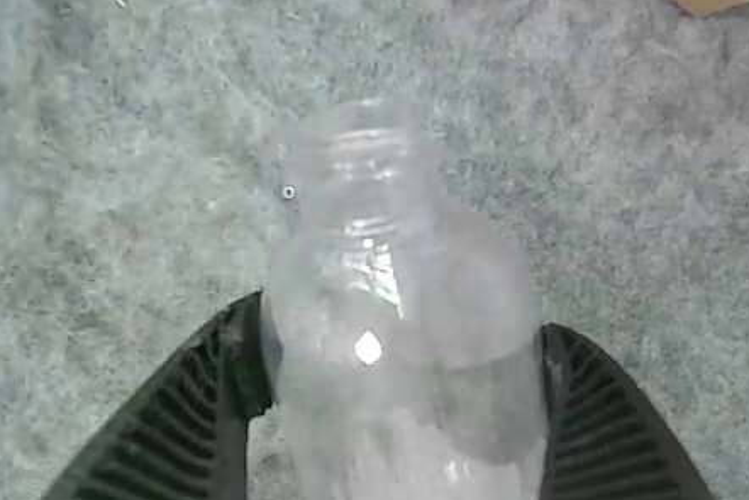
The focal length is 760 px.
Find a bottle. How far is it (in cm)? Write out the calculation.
Position in the image: (402, 321)
Endpoints: (269, 370), (538, 352)
Span in pixels = sqrt((538 - 269)^2 + (370 - 352)^2) = 270 px
Actual span: about 4.7 cm
Distance from the camera = focal length * actual span / span in pixels = 760 * 4.7 / 270 = 13.2 cm
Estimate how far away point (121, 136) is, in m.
0.168
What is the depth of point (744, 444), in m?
0.189
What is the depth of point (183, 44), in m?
0.169
